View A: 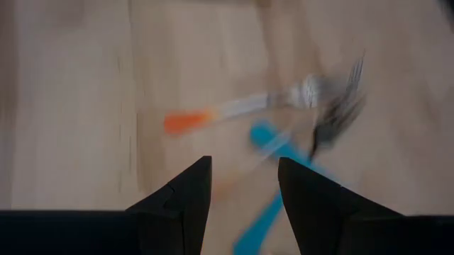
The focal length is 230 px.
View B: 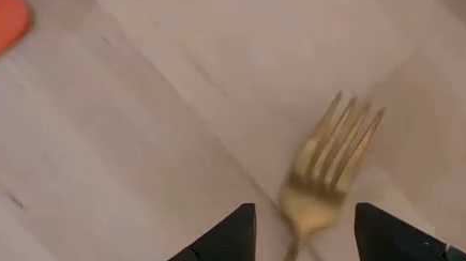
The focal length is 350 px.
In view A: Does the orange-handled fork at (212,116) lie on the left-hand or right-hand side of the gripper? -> Left.
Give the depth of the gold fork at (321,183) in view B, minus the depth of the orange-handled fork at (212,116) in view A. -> -0.058 m.
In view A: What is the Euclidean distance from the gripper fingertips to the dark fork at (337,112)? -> 0.140 m.
